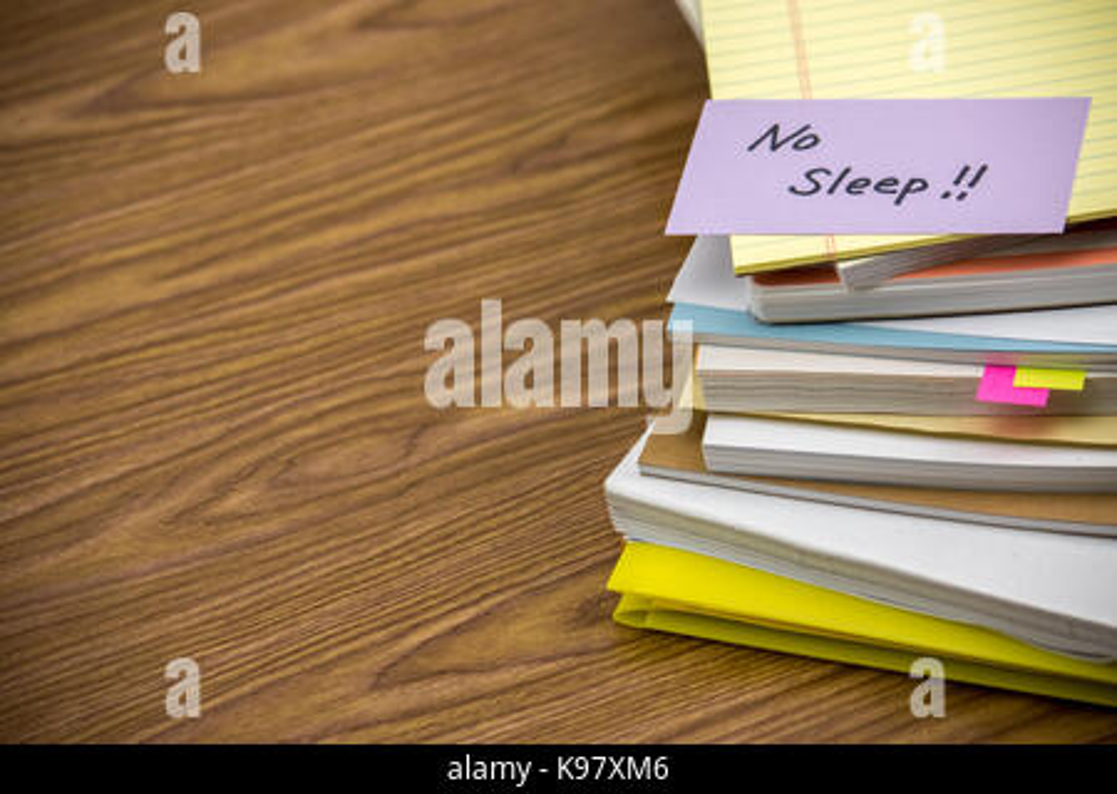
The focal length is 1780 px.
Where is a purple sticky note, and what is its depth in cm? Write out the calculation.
Pixel: (882, 167)
Endpoints: (683, 177), (1076, 162)
Span in pixels = √((1076 − 683)² + (177 − 162)²) = 393 px
Actual span ≈ 11.5 cm
Distance = focal length × actual span / span in pixels = 1780 × 11.5 / 393 = 52.1 cm
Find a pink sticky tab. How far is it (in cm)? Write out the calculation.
Pixel: (1006, 390)
Endpoints: (981, 380), (1046, 400)
Span in pixels = √((1046 − 981)² + (400 − 380)²) = 68 px
Actual span ≈ 1.9 cm
Distance = focal length × actual span / span in pixels = 1780 × 1.9 / 68 = 49.7 cm
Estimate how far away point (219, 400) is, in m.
0.630
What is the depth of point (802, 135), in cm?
53.6
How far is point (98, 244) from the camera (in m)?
0.714
